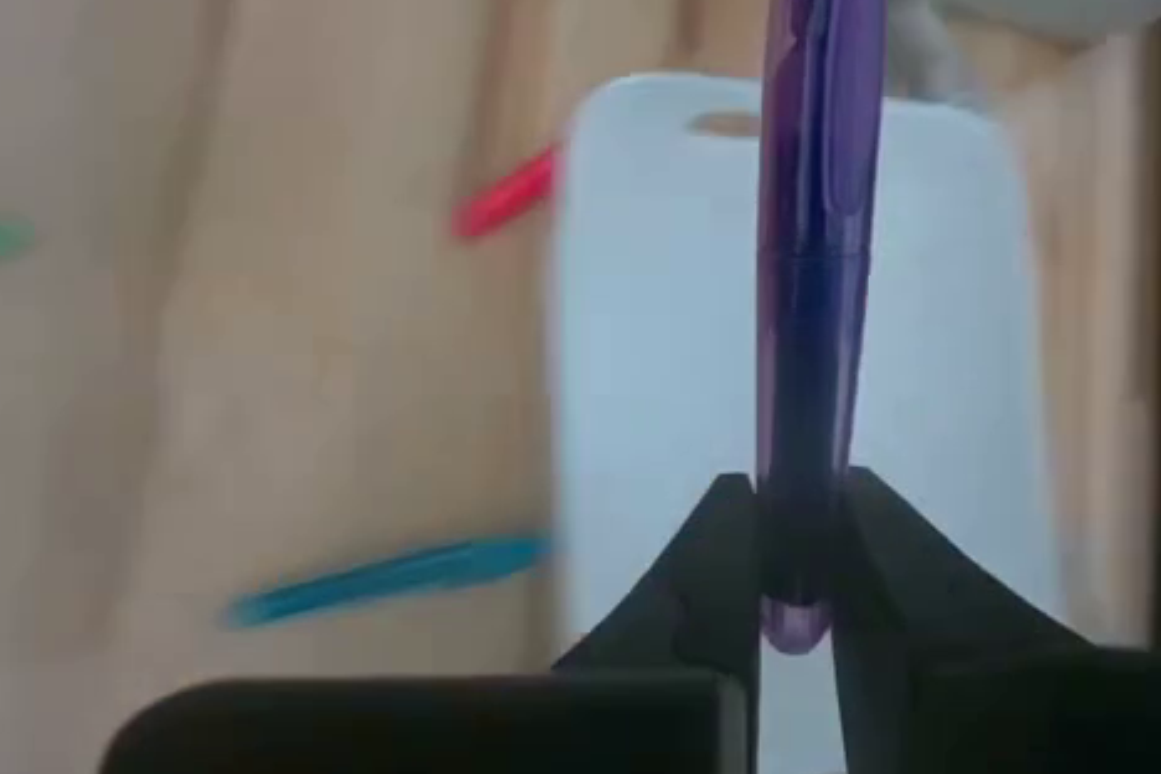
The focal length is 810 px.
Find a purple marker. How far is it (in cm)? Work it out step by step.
Position in the image: (802, 266)
Edge pixels: (758, 280), (867, 288)
Span in the image = √((867 - 758)² + (288 - 280)²) = 109 px
Actual span ≈ 1.2 cm
Distance = focal length × actual span / span in the image = 810 × 1.2 / 109 = 8.9 cm
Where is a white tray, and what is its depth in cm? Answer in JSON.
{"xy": [934, 415], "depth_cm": 27.4}
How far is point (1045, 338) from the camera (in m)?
0.35
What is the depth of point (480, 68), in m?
0.27
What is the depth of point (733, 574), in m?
0.07
